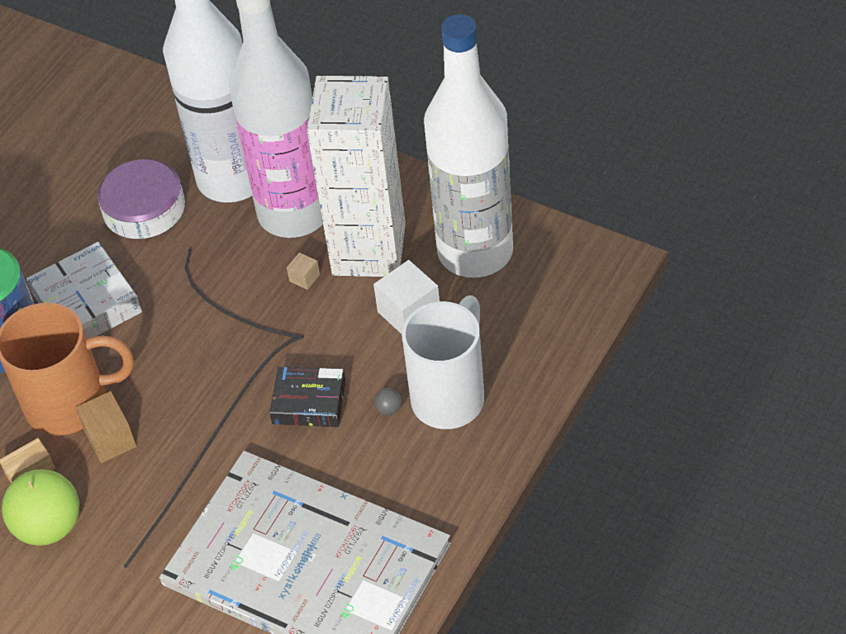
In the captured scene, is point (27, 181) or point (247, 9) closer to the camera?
point (247, 9)

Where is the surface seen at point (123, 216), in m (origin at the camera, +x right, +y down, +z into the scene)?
(-0.301, -0.101, 1.820)

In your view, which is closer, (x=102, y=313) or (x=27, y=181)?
(x=102, y=313)

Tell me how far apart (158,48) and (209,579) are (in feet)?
5.984

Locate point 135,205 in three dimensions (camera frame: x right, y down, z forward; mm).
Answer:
(-290, -112, 1826)

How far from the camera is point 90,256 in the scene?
1.799 m

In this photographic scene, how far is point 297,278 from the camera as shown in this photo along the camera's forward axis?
70.25 inches

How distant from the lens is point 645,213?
2.925 meters

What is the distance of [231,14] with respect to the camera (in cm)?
327.8

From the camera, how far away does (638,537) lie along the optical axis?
100.86 inches

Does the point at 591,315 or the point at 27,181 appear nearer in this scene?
the point at 591,315

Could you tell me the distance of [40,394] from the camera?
1.651 m

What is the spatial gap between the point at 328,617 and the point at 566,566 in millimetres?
1034

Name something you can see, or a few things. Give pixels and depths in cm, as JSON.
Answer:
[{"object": "box", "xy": [307, 396], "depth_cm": 168.6}, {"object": "mug", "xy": [447, 381], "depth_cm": 161.8}]

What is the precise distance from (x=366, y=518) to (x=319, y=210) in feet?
1.184

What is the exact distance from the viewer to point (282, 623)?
61.06 inches

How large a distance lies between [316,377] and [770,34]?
5.595ft

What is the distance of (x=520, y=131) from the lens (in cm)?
305.3
